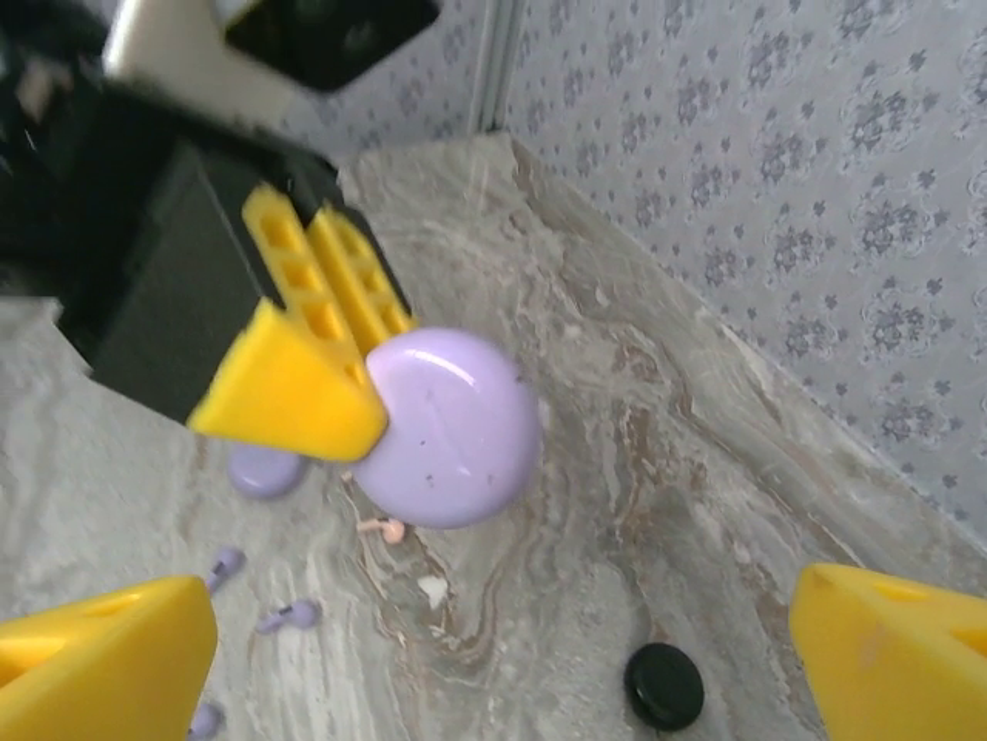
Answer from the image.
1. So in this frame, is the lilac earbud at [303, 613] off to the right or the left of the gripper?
Left.
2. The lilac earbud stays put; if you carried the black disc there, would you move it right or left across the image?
Left.
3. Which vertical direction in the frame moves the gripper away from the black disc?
Up.
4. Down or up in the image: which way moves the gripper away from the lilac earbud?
Up.
